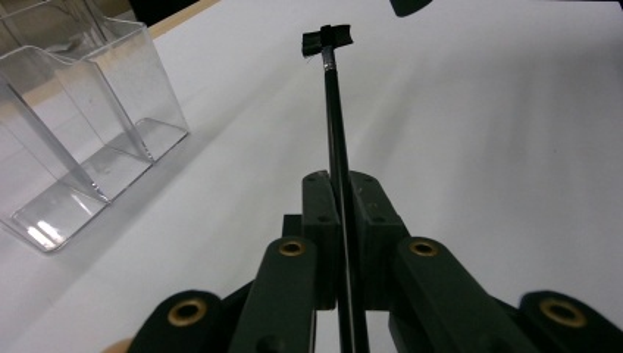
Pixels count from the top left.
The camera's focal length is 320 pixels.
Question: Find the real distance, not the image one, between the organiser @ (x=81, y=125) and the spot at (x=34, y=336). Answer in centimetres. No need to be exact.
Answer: roughly 11 cm

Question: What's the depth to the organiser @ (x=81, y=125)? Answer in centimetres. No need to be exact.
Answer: About 18 cm from the camera.

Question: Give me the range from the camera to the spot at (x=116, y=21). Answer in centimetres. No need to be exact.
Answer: Its depth is about 21 cm.

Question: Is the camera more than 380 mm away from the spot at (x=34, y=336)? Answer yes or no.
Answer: No

